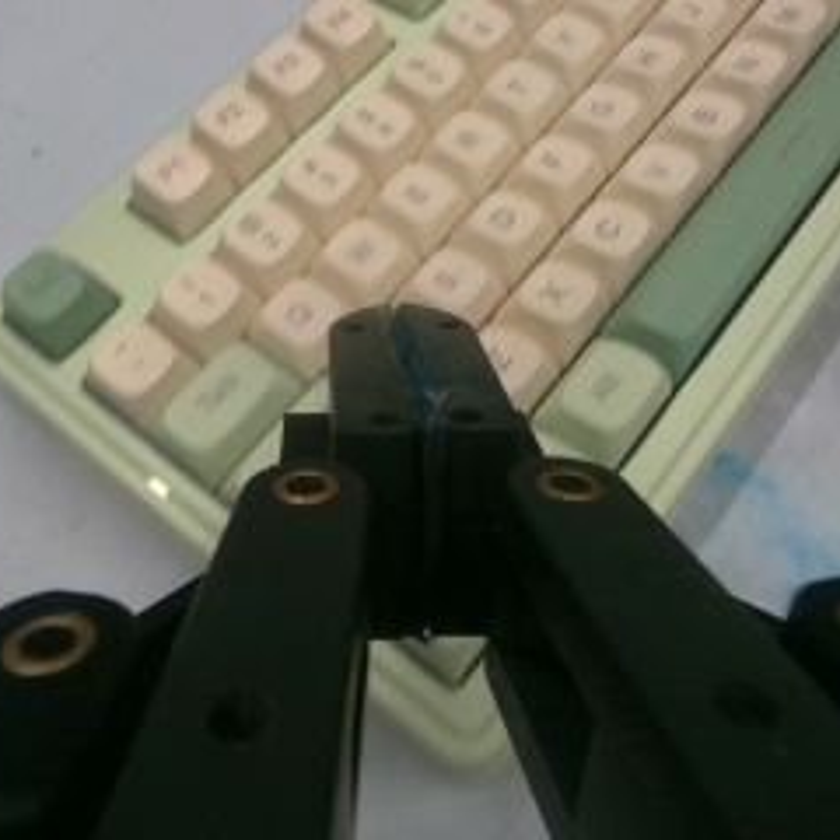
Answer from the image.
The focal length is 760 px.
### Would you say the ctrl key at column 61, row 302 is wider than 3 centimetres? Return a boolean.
false

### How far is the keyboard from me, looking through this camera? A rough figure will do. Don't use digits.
sixteen centimetres

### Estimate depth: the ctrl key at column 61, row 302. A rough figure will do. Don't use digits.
fifteen centimetres

